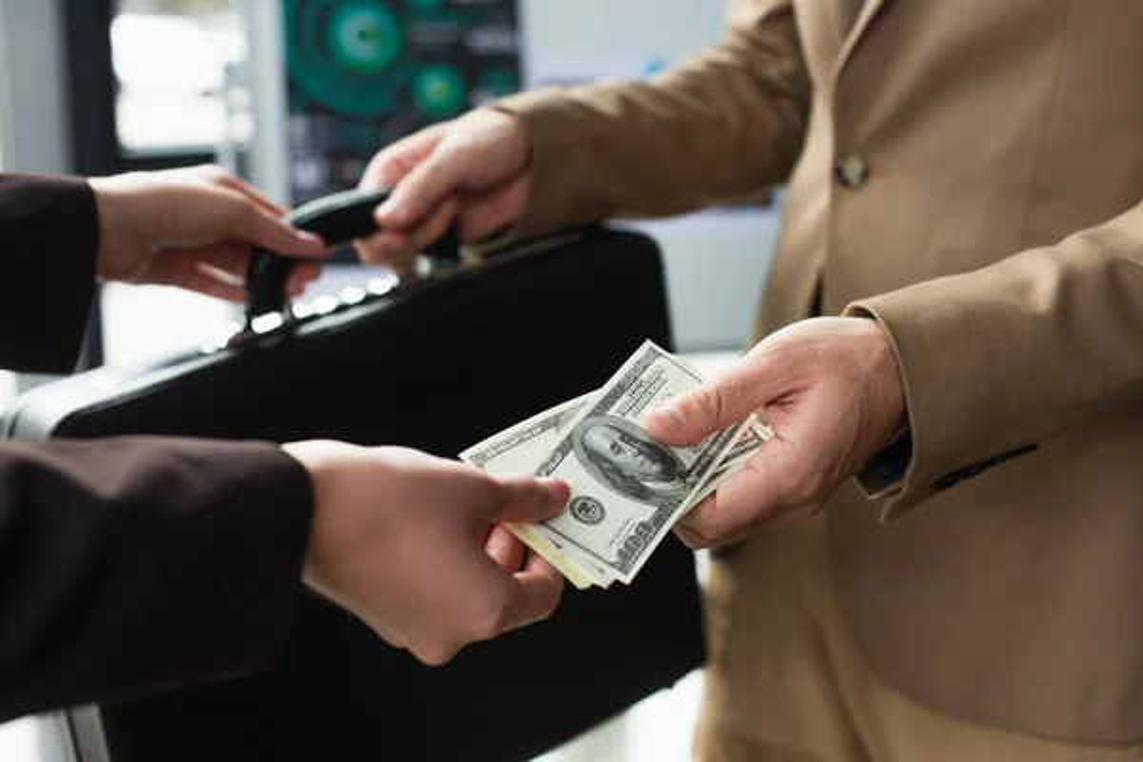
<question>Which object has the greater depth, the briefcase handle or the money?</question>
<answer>The briefcase handle.</answer>
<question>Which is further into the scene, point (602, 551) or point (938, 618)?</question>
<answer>Point (938, 618).</answer>
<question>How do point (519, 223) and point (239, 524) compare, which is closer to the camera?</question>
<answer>Point (239, 524).</answer>
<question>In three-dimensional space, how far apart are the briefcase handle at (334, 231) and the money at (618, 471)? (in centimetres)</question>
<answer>23.7 cm.</answer>
